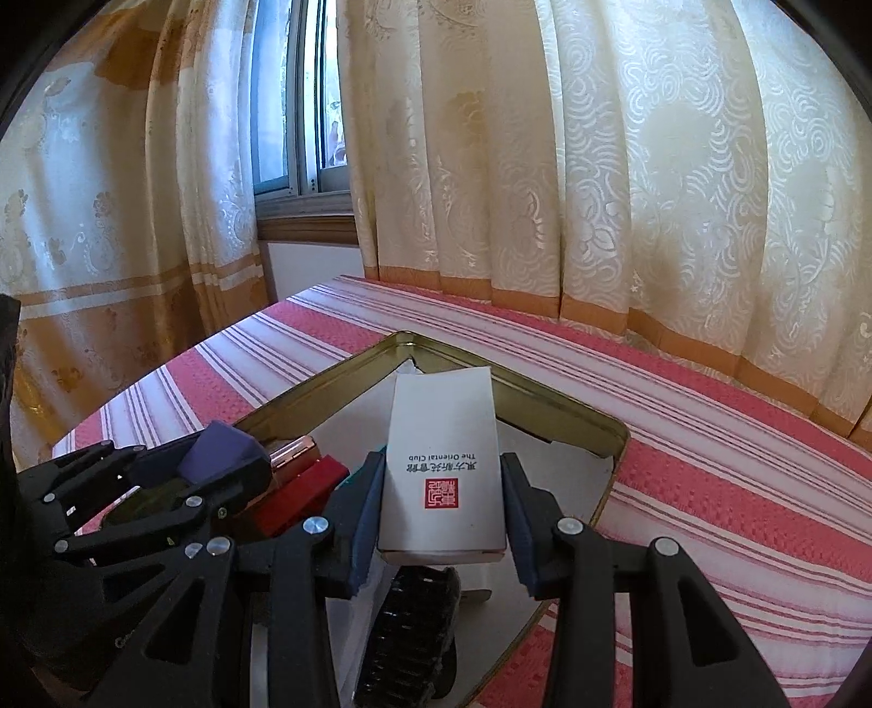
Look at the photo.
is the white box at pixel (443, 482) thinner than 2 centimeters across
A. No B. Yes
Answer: A.
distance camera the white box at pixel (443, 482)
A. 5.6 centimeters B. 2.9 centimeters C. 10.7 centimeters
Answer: C.
